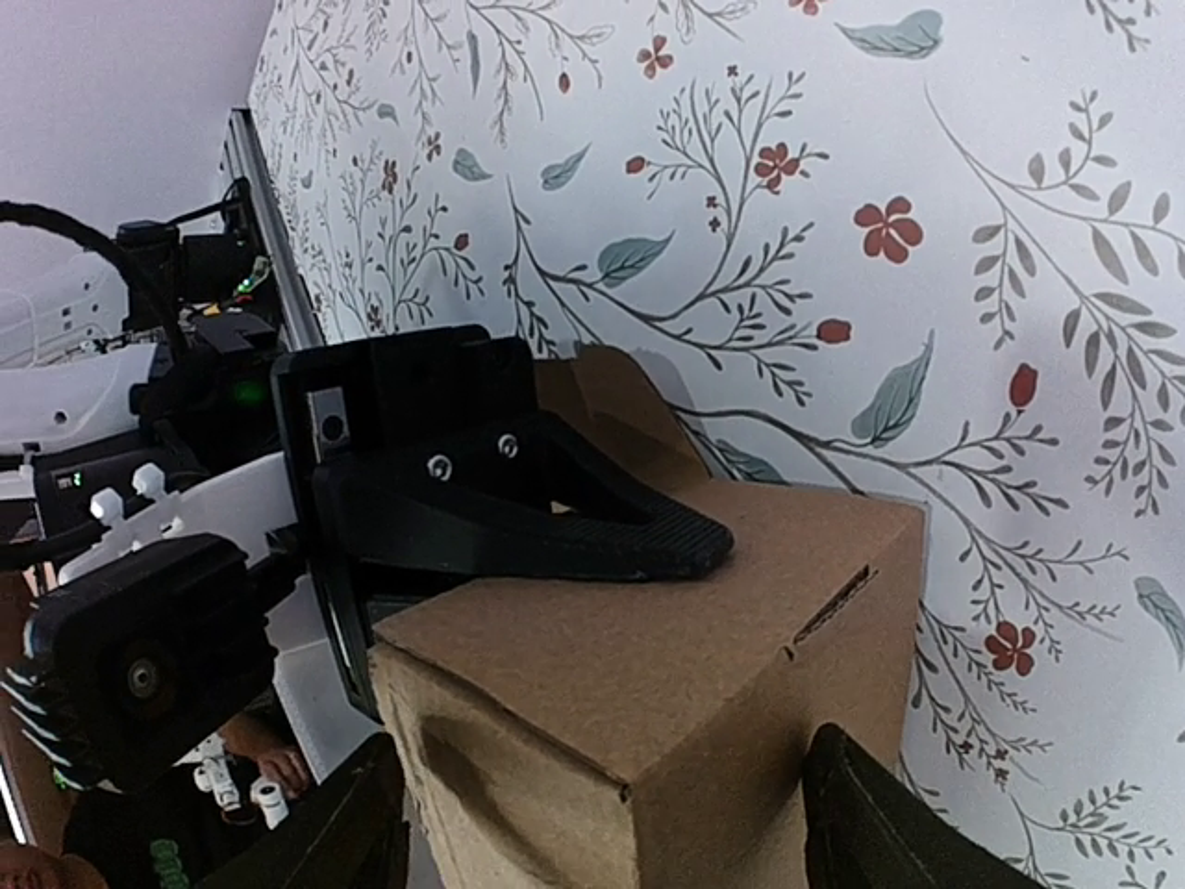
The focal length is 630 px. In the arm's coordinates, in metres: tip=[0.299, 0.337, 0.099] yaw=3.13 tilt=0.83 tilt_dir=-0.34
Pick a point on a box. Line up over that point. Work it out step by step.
Box: pixel (602, 736)
Spot straight below the gripper: (602, 766)
Error right in the image ≈ 0.014 m
Error up in the image ≈ 0.021 m
Image right, in the arm's axes = (cos(yaw), sin(yaw)) = (cos(3.13), sin(3.13)) = (-1.000, 0.012)
Image up, in the arm's axes = (-sin(yaw), cos(yaw)) = (-0.012, -1.000)
Move = error right × image right + error up × image up = 0.014 × (-1.000, 0.012) + 0.021 × (-0.012, -1.000) = (-0.014, -0.021) m
New position = tip + move = (0.299, 0.337) + (-0.014, -0.021) = (0.285, 0.316) m
Distance to move = √((-0.014)² + (-0.021)²) = 0.025 m
Lined up already (within 0.02 m)? 0.025 ≥ 0.02, so no
